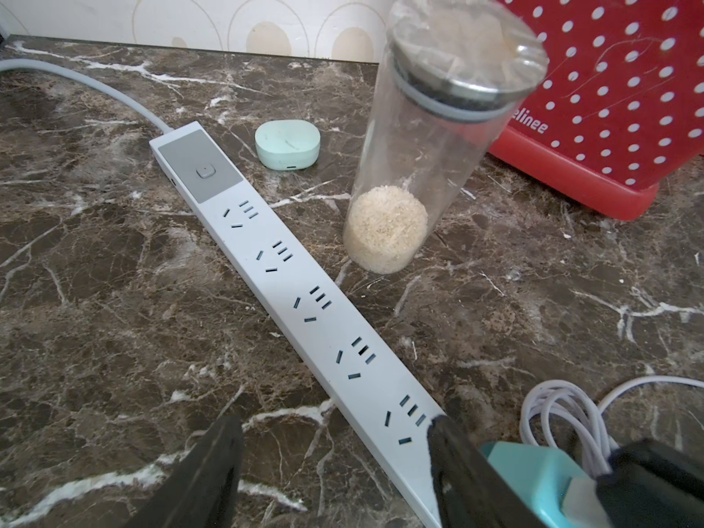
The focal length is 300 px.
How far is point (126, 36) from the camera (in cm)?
36.4
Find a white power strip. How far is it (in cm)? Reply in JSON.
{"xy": [317, 302], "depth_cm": 19.5}
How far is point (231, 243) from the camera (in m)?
0.207
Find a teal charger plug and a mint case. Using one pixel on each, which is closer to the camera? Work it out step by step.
Teal charger plug: pixel (541, 479), depth ≈ 12.3 cm
Mint case: pixel (286, 144), depth ≈ 26.3 cm
Comparison: 12.3 < 26.3
Closer to the camera: teal charger plug
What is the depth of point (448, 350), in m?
0.223
